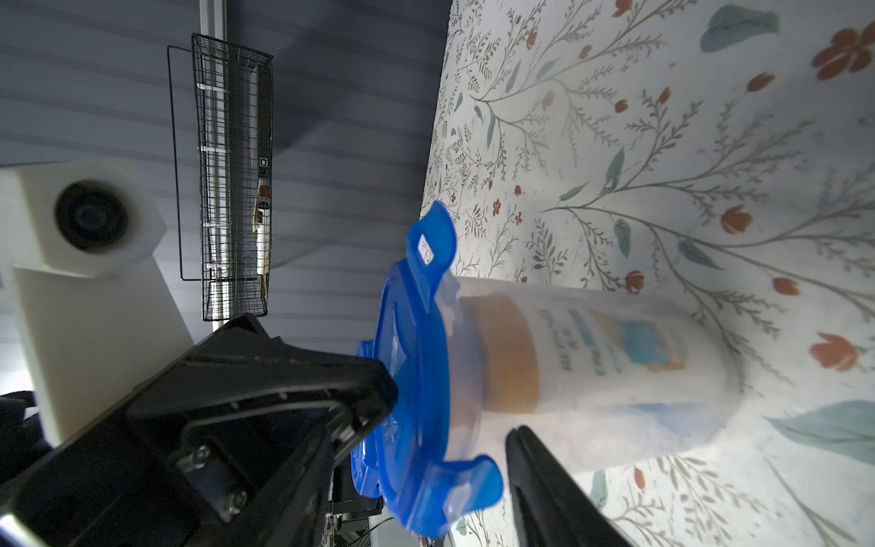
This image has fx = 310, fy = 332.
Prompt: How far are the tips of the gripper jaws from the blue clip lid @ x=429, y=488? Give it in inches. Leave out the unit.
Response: 0.4

